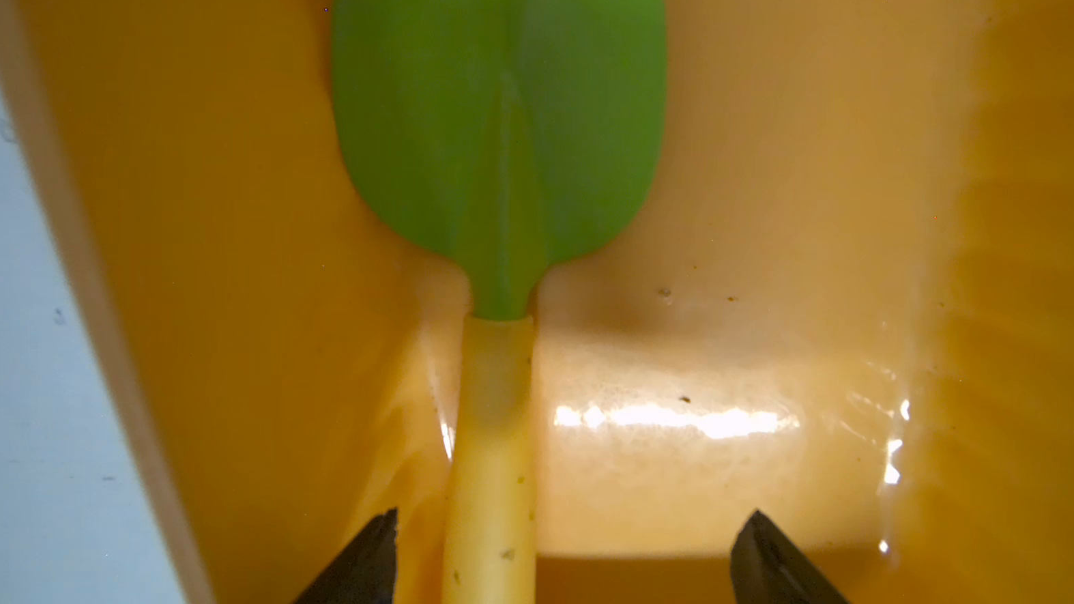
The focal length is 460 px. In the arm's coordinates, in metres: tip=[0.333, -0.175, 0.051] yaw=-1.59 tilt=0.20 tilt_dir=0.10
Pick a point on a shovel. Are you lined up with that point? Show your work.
Shovel: pixel (498, 87)
Going straight down, the gripper lands at: (572, 432)
Error right in the image ~ -0.015 m
Error up in the image ~ 0.084 m
Image right, in the arm's axes = (cos(yaw), sin(yaw)) = (cos(-1.59), sin(-1.59)) = (-0.019, -1.000)
Image up, in the arm's axes = (-sin(yaw), cos(yaw)) = (1.000, -0.019)
Move = error right * image right + error up * image up = -0.015 * (-0.019, -1.000) + 0.084 * (1.000, -0.019) = (0.084, 0.013) m
New position = tip + move = (0.333, -0.175) + (0.084, 0.013) = (0.417, -0.162) m
Length of the move = sqrt(0.084**2 + 0.013**2) = 0.085 m
Lined up (within 0.02 m)? 0.085 >= 0.02, so no
